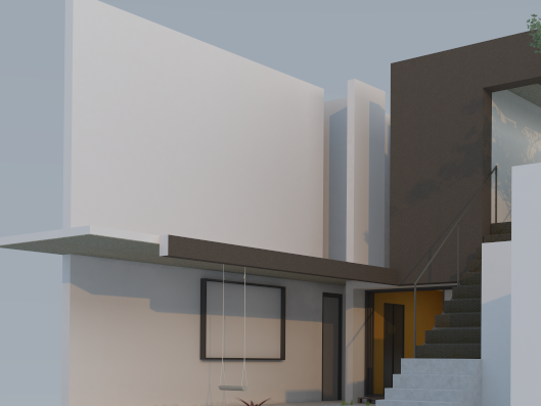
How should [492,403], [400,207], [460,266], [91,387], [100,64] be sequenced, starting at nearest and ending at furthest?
[492,403]
[91,387]
[100,64]
[460,266]
[400,207]

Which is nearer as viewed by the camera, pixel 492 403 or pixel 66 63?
pixel 492 403

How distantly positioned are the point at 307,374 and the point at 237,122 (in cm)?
460

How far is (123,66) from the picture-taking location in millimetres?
13705

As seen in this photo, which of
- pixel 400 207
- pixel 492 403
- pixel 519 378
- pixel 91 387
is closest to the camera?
pixel 519 378

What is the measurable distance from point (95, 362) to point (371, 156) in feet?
22.2

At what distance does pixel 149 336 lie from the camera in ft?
44.1

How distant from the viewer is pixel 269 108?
52.7 feet

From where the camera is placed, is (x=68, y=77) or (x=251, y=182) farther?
(x=251, y=182)

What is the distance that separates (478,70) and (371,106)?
278 centimetres

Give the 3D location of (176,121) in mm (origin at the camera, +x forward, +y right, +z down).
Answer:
(14377, -1433, -1228)

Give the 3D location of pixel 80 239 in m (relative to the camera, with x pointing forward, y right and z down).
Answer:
(11.08, -2.28, 0.45)

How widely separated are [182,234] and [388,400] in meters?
4.47

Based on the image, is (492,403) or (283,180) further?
(283,180)

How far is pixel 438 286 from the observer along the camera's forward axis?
15280mm

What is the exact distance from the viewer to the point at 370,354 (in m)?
16.1

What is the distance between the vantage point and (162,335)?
13.6 m

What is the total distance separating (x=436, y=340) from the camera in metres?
12.4

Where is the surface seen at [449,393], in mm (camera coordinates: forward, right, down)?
(11082, 2253, 2372)

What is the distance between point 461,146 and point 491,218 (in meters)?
1.24

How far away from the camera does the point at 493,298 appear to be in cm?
1149

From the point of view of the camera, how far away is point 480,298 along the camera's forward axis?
12906 mm

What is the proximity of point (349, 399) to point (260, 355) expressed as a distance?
6.20ft
